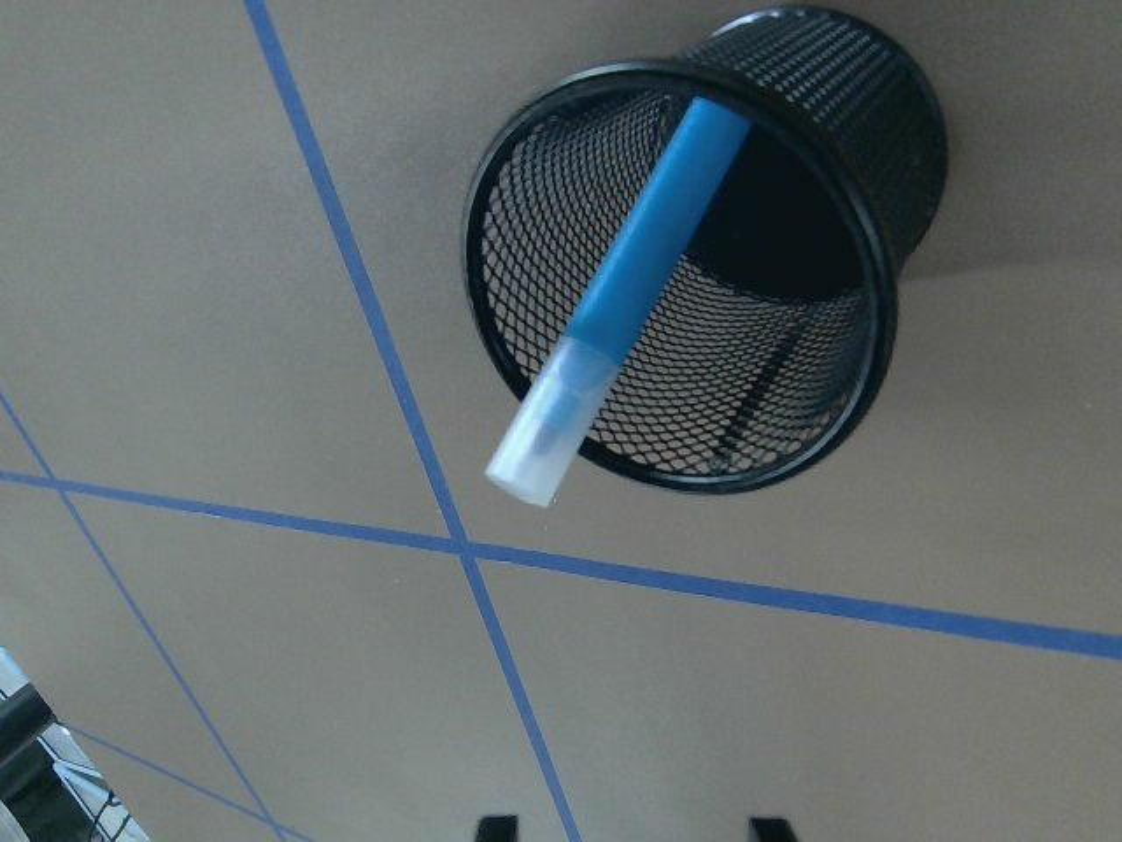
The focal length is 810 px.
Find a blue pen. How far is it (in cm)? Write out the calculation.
Location: (624, 300)
Opposite edges: (589, 285), (648, 317)
Span in the image = √((648 - 589)² + (317 - 285)²) = 67 px
Actual span ≈ 1.5 cm
Depth = focal length × actual span / span in the image = 810 × 1.5 / 67 = 18.1 cm
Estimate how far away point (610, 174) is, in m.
0.214
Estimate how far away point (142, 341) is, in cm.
45.1
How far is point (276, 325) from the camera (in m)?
0.385
